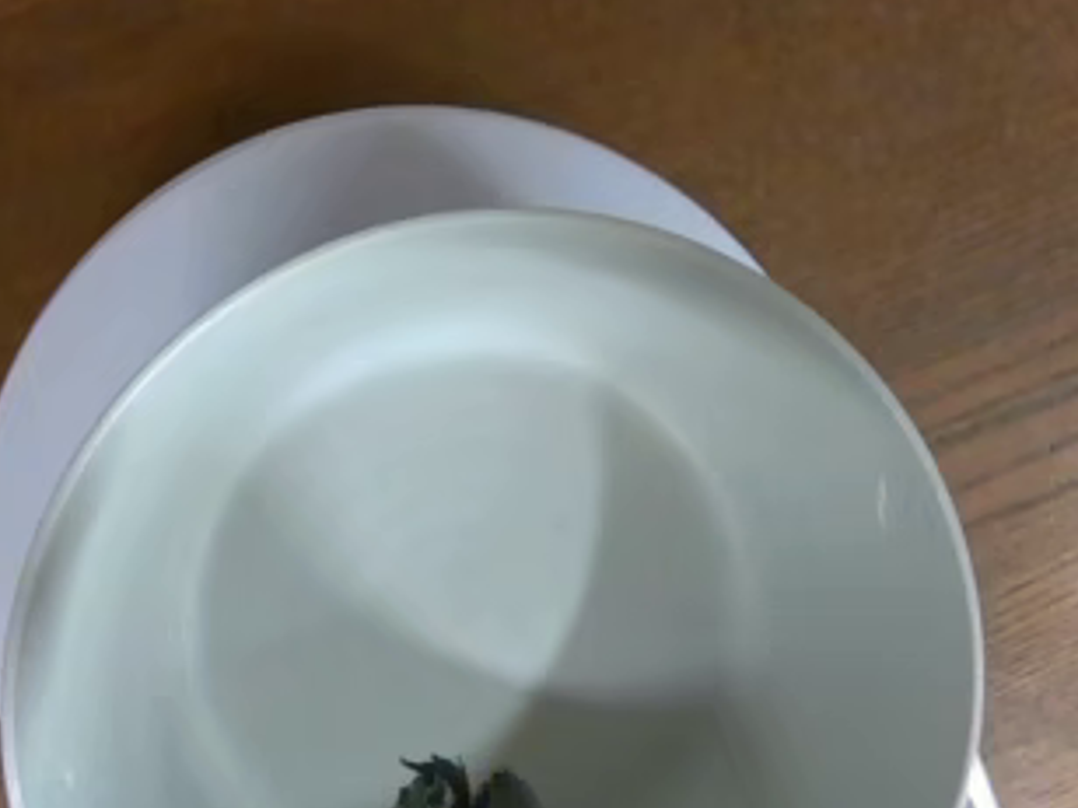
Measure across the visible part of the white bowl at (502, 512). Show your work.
Actual size: about 11.7 cm
Edges: (12, 634), (978, 634)
Size in the image = 978 - 12 = 966 px
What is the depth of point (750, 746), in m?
0.182
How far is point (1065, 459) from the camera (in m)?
0.238
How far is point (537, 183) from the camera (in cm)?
18.1
